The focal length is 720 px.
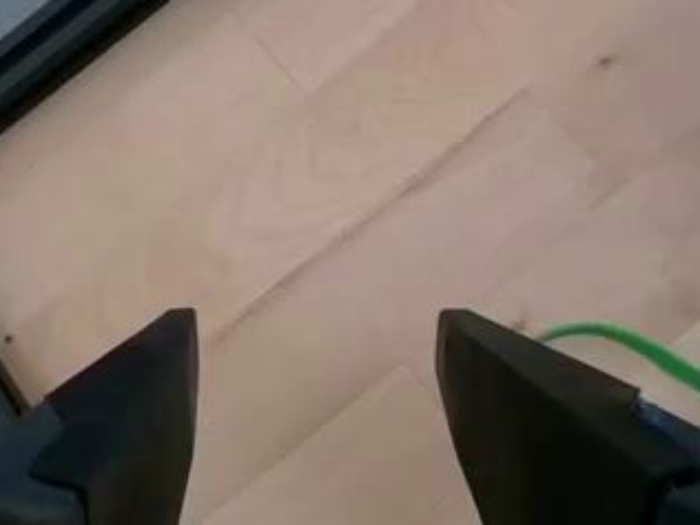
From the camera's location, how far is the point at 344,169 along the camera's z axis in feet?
0.839

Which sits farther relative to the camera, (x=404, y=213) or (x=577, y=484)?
(x=404, y=213)

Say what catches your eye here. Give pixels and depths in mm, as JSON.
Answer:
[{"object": "black frame rail", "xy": [98, 34], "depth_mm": 260}]

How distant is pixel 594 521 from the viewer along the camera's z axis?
7.3 cm

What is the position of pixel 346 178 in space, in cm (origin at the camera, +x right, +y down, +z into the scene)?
(-0.2, -3.0, 25.5)

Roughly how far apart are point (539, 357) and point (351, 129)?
17.8 centimetres

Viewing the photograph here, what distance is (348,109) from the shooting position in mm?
259

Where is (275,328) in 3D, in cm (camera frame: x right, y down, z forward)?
(-2.6, 2.3, 24.8)

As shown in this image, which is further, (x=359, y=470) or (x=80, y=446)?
(x=359, y=470)

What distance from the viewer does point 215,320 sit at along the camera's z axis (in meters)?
0.248

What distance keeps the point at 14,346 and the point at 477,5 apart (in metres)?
0.209

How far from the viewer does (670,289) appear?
246 mm

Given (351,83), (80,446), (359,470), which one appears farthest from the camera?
(351,83)

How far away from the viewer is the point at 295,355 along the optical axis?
0.807ft

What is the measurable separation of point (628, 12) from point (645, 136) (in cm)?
4.6

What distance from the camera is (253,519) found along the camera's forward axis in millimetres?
238

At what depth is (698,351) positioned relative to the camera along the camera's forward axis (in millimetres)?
243

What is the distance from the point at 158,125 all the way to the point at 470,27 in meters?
0.120
